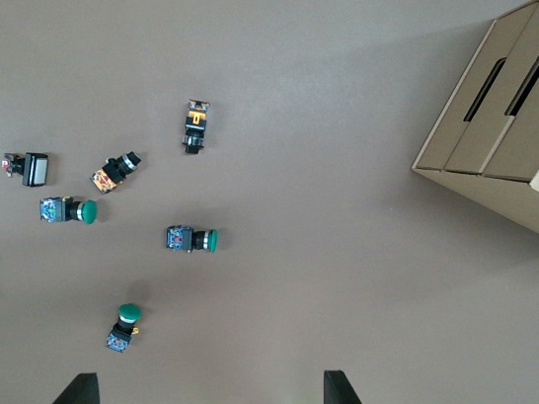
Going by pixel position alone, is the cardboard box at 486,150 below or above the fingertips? Above.
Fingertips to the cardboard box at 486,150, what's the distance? 0.446 m.
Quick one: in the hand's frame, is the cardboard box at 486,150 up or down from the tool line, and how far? 0.130 m up.
